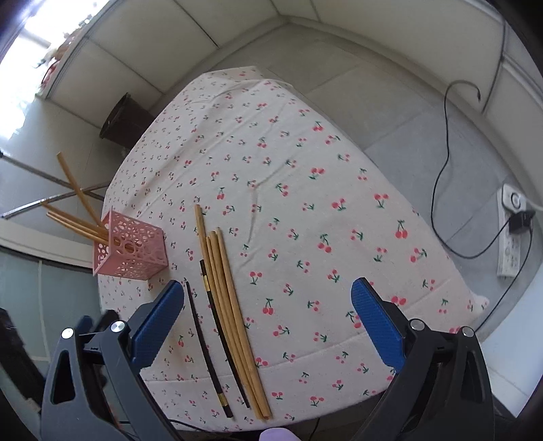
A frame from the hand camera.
- Note to self: check how much farther the surface at (392,113) is from the camera than the surface at (381,195). Measure in m. Reply in plain English.
- Looks like 0.263 m.
- Report the depth value at the surface at (158,187). Measure in m. Reply in plain English.
- Roughly 0.346 m from the viewpoint.
- The surface at (191,149) is further than the surface at (245,275) by how much (m)? Reply in plain English.
- Just about 0.096 m.
